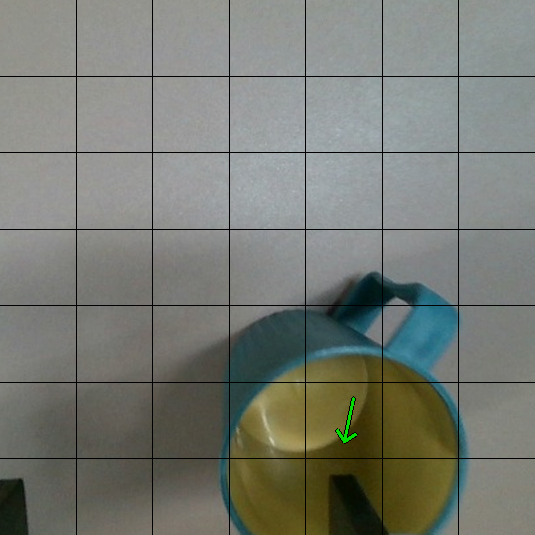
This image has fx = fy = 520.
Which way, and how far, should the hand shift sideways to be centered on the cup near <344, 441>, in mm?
78 to the right

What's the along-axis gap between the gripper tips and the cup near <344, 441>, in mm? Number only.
96

